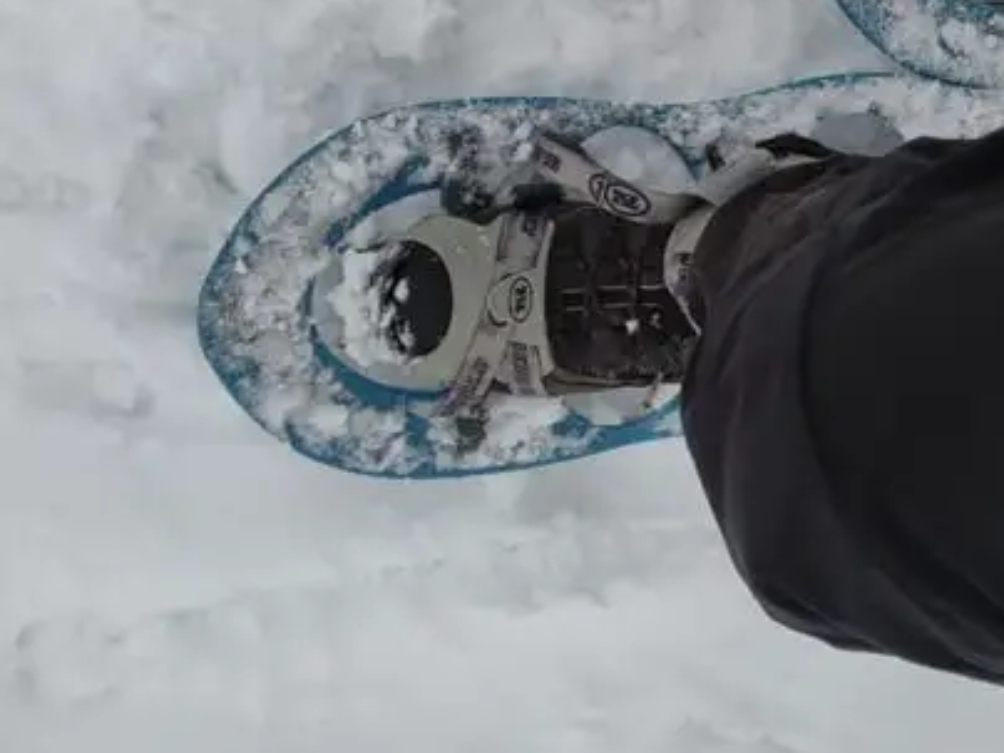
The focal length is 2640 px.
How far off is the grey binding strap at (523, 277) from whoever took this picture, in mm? about 1334 millimeters
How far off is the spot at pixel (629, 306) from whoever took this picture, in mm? about 1312 millimeters
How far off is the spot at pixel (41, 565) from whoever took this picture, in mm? about 1355 millimeters
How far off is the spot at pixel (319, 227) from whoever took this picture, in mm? about 1363 millimeters
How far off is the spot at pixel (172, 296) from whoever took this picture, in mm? about 1355 millimeters
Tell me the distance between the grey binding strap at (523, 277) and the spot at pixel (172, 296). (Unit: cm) about 17.9 centimeters
